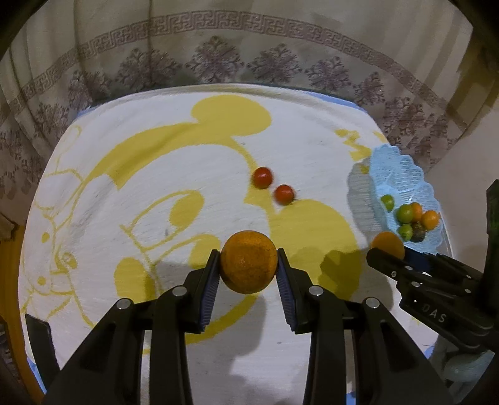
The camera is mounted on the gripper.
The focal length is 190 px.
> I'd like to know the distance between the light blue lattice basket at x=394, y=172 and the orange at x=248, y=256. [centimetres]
36.1 centimetres
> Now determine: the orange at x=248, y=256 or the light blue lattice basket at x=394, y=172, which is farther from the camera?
the light blue lattice basket
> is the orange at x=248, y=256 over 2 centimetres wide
yes
